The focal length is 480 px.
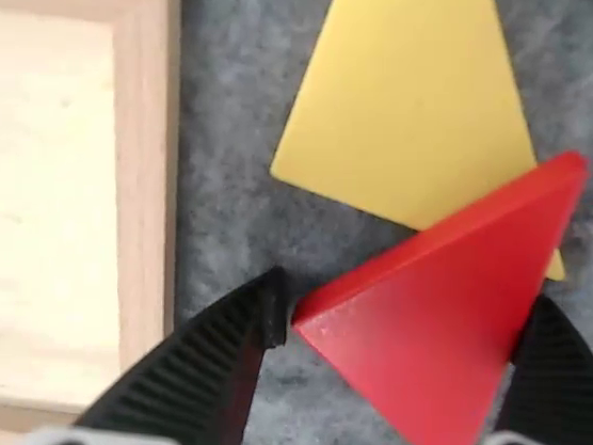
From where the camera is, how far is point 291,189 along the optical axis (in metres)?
0.109

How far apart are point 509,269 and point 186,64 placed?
79mm

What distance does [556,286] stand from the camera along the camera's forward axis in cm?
11.4

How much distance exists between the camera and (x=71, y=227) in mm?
113

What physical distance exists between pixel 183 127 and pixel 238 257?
33mm

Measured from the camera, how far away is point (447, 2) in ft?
0.283

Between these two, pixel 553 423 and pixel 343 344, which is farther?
pixel 343 344

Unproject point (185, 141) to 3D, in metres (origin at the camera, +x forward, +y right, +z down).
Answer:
(0.106, -0.024, -0.018)

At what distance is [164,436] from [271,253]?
49 mm

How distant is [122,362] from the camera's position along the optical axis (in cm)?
12.1

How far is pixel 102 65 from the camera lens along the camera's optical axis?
0.318 feet

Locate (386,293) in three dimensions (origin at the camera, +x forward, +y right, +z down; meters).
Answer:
(0.106, 0.020, 0.015)

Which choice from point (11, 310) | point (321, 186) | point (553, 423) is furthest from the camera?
point (11, 310)

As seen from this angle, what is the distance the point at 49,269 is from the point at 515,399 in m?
0.105

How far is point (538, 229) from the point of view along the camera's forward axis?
97 mm

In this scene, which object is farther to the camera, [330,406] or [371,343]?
[330,406]

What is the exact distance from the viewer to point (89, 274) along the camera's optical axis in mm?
119

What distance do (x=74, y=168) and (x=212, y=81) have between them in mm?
37

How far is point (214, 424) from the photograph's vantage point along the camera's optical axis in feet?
0.268

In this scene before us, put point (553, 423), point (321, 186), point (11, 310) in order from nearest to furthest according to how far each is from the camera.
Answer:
point (553, 423), point (321, 186), point (11, 310)

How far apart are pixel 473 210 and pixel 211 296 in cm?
6.5

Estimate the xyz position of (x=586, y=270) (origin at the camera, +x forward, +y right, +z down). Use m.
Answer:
(0.112, 0.066, 0.011)
